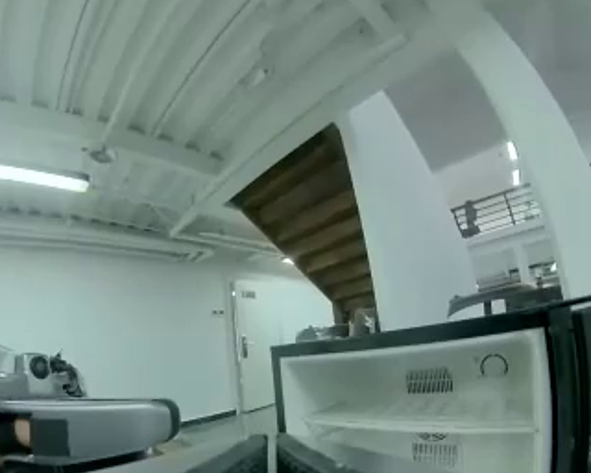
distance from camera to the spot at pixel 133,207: 293.7 centimetres.
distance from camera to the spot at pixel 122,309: 288.5 centimetres.
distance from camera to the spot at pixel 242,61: 173.4 centimetres.
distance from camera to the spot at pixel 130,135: 196.7 centimetres.
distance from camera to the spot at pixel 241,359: 373.4 centimetres.
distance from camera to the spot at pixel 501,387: 38.5 centimetres.
